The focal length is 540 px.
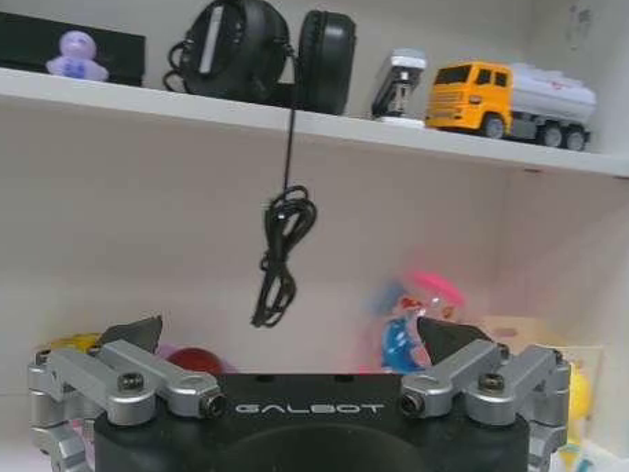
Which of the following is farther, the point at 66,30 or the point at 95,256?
the point at 95,256

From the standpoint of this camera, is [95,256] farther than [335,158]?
No

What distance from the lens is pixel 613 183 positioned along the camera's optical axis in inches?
27.57

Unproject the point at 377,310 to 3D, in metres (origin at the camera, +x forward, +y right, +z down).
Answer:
(0.799, 0.089, 0.107)

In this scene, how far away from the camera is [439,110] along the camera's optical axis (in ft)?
2.01

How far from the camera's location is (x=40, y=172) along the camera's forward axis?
577 mm

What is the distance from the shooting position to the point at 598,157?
589mm

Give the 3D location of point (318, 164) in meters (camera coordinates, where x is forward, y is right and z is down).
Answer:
(0.717, 0.004, -0.095)

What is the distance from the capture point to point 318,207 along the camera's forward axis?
0.73m

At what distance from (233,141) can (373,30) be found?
0.798 feet

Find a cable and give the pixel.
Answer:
[280,253]

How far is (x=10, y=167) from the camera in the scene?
563 mm

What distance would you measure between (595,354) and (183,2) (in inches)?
25.59

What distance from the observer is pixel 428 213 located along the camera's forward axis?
31.64 inches

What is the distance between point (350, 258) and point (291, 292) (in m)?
0.30

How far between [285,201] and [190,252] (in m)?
0.30

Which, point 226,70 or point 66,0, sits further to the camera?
point 66,0

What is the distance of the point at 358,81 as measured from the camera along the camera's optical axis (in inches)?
28.27
